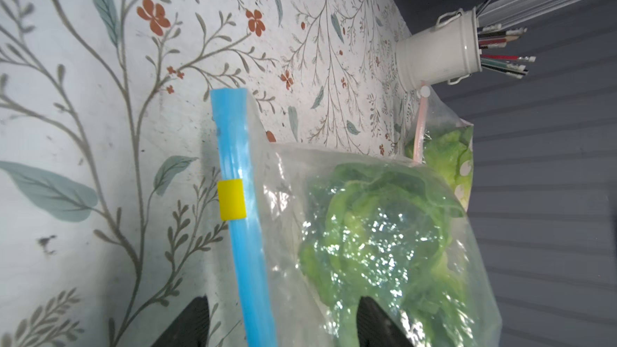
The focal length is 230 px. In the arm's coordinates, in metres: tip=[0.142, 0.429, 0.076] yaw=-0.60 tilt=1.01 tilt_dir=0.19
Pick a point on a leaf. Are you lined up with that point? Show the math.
Leaf: pixel (177, 164)
Spot straight below the gripper: (209, 284)
Gap right in the image ≈ -0.026 m
Gap up in the image ≈ 0.061 m
Image right, in the arm's axes = (cos(yaw), sin(yaw)) = (cos(-0.60), sin(-0.60)) = (0.825, -0.565)
Image up, in the arm's axes = (-sin(yaw), cos(yaw)) = (0.565, 0.825)
Move = gap right × image right + gap up × image up = -0.026 × (0.825, -0.565) + 0.061 × (0.565, 0.825) = (0.013, 0.065) m
Goal = tip + move = (0.142, 0.429) + (0.013, 0.065) = (0.155, 0.494) m
Length of the move = √(0.013² + 0.065²) = 0.066 m
Lined up (within 0.02 m)? 0.066 ≥ 0.02, so no
